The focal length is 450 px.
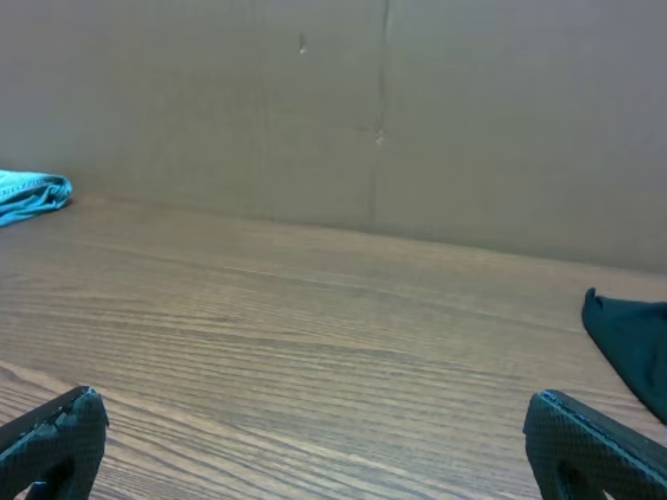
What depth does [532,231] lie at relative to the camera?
0.599 metres

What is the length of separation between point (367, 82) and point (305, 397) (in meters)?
0.388

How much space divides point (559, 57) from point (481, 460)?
1.404ft

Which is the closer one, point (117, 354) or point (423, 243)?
point (117, 354)

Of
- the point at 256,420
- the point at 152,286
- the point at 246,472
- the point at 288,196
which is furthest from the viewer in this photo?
the point at 288,196

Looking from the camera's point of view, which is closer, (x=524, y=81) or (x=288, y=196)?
(x=524, y=81)

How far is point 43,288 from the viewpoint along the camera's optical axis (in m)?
0.471

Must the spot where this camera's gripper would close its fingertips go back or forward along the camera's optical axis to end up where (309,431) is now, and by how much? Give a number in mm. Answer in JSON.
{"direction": "forward", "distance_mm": 228}

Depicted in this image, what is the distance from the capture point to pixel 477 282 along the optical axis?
531 mm

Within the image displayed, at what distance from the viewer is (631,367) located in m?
0.393

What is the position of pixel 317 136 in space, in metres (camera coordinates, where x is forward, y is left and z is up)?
(0.603, 0.022, 0.152)

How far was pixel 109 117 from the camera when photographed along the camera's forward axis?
66.0cm

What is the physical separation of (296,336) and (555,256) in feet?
1.259

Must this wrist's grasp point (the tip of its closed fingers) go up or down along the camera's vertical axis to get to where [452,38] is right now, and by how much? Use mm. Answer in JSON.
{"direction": "up", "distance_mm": 275}

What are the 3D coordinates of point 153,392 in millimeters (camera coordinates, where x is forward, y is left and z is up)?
(347, 141, -112)

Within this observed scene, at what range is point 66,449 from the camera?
0.080 meters

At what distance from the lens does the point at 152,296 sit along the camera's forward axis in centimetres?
46.8

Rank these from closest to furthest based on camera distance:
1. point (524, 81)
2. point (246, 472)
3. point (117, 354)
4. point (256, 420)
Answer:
point (246, 472) < point (256, 420) < point (117, 354) < point (524, 81)

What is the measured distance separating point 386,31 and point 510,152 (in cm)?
20.8

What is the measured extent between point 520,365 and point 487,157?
0.905 feet

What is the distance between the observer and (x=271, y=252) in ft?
1.898

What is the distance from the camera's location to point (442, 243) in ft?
2.051

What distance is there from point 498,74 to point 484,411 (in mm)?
376

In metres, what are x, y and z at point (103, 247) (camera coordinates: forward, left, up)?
(0.567, 0.297, 0.003)

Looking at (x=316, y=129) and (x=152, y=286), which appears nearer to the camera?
(x=152, y=286)

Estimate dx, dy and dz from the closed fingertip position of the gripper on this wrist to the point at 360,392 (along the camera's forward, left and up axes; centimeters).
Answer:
(26.6, -2.6, -7.9)

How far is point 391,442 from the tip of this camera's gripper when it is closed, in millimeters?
249
